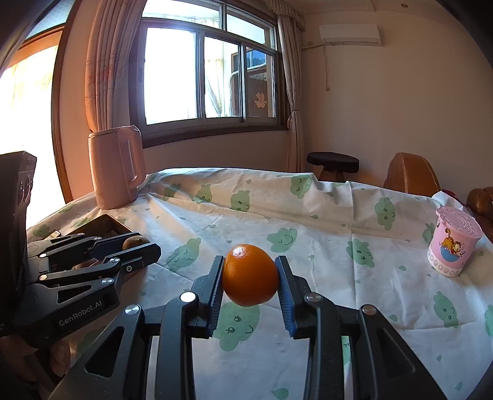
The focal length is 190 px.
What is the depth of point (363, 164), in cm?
199.2
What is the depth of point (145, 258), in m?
0.138
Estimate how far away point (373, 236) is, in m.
0.276
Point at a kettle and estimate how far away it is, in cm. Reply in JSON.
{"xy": [115, 149], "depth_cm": 37.8}
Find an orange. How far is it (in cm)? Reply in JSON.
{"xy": [250, 277], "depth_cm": 9.5}
